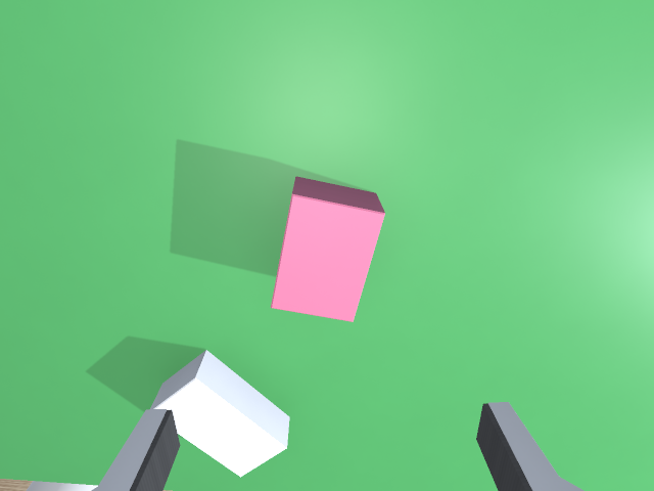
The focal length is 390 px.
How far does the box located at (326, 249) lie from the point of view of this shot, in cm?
21.5

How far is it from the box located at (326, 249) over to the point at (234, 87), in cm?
10.3

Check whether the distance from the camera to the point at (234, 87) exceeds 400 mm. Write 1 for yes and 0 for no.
0

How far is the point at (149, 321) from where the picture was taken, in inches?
11.0

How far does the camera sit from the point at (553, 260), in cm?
26.5

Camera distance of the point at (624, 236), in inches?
10.2

